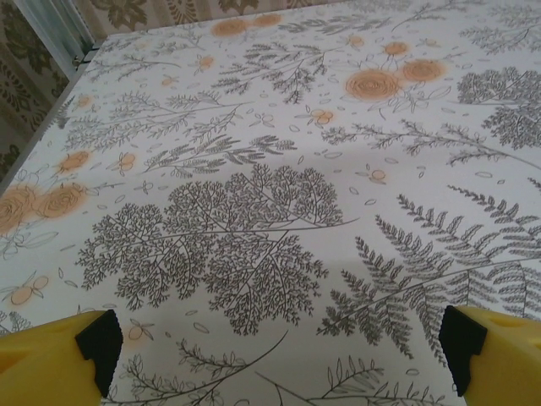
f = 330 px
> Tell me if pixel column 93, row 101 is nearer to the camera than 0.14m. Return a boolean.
false
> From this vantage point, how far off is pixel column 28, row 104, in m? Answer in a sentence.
The depth at pixel column 28, row 104 is 0.362m.
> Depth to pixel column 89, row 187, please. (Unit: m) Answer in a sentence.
The camera is separated from pixel column 89, row 187 by 0.229m.
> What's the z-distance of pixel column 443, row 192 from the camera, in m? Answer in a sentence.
The depth of pixel column 443, row 192 is 0.185m.
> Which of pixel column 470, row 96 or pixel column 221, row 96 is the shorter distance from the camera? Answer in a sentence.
Between pixel column 221, row 96 and pixel column 470, row 96, the nearer to the camera turns out to be pixel column 470, row 96.
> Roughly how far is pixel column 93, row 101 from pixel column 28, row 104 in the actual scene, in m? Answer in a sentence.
The distance from pixel column 93, row 101 to pixel column 28, row 104 is 0.128m.
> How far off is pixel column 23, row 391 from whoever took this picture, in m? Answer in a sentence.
In camera coordinates, pixel column 23, row 391 has a depth of 0.061m.
